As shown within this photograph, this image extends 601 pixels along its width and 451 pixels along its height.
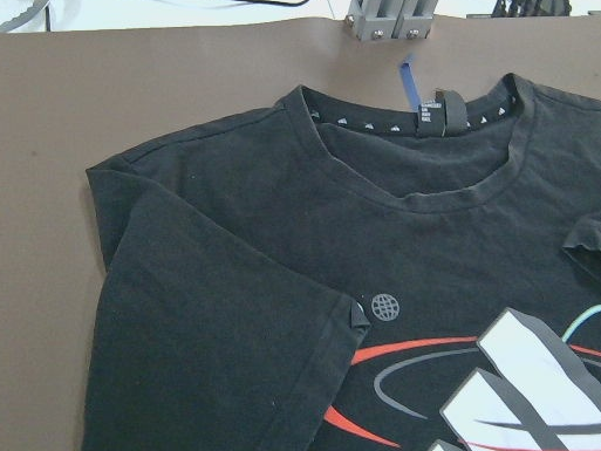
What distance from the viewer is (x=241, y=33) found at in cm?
44.7

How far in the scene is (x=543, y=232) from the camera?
37.9cm

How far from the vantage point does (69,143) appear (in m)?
0.373

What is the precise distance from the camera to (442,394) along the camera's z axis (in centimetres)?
31.2

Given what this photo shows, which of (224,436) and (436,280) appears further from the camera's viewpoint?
(436,280)

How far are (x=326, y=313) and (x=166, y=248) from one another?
0.341ft

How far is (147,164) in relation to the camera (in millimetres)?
361

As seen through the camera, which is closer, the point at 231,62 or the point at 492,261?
the point at 492,261

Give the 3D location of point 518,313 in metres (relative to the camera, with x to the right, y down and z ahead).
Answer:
(0.140, 0.056, 0.344)

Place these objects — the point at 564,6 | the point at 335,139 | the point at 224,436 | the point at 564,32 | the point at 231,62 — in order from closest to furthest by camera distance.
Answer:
the point at 224,436 → the point at 335,139 → the point at 231,62 → the point at 564,32 → the point at 564,6

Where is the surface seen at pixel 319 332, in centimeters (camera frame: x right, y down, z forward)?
(1.1, 6.3, 32.2)

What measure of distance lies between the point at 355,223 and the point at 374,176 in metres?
0.043

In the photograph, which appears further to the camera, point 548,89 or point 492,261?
point 548,89

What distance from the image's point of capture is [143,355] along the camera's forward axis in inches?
11.96

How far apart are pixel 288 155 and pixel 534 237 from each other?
0.598 feet

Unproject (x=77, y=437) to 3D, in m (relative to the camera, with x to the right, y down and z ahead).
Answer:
(-0.113, 0.108, 0.285)

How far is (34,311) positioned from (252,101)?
207 mm

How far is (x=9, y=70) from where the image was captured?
0.398m

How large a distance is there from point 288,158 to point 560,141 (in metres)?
0.225

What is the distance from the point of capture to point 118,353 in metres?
0.301

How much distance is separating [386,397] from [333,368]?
34mm

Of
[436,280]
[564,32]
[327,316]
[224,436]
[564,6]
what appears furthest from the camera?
[564,6]

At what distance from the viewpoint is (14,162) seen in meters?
0.360
